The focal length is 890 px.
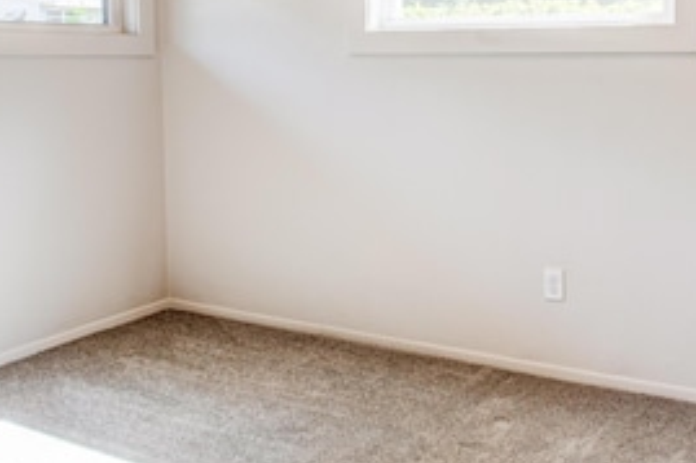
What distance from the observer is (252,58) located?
392 centimetres

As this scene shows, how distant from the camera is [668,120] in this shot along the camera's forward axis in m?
2.98

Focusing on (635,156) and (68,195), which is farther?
(68,195)

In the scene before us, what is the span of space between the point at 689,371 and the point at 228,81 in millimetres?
2267

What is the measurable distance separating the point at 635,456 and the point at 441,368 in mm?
945

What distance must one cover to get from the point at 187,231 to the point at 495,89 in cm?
173

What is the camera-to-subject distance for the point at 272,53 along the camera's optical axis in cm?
386

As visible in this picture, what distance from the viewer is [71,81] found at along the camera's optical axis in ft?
12.5

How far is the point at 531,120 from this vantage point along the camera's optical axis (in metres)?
3.25

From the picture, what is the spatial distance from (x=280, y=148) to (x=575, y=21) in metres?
1.42

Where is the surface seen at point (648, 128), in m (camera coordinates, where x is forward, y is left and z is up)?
(3.02, -1.05, 0.36)

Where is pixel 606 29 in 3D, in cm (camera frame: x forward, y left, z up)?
(302, -91, 71)

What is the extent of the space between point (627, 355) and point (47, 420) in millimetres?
2009

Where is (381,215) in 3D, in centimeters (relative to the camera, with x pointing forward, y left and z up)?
(370, -14, 7)

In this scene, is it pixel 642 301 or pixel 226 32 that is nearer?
pixel 642 301

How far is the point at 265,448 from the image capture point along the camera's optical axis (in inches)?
114

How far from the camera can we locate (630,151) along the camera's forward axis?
307cm

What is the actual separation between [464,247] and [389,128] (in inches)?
22.3

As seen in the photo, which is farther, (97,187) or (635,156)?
(97,187)

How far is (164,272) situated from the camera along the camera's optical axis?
443 centimetres

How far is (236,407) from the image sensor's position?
3233mm
